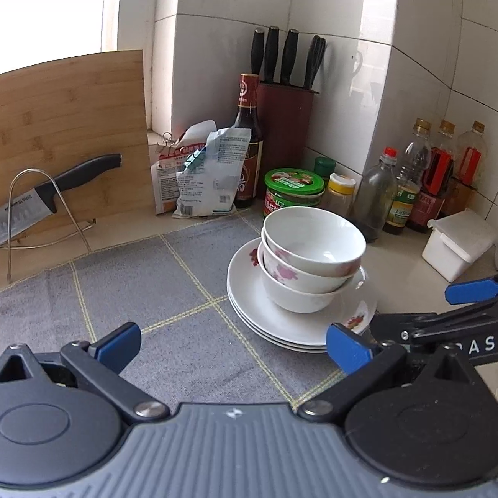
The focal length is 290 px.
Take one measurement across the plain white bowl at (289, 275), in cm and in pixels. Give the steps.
True size ≈ 8.3 cm
Edge pixels: (262, 250), (334, 290)
Size in pixels = sqrt((334 - 262)^2 + (290 - 250)^2) = 82 px
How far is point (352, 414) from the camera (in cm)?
5.3
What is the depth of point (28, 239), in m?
0.40
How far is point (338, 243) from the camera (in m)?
0.31
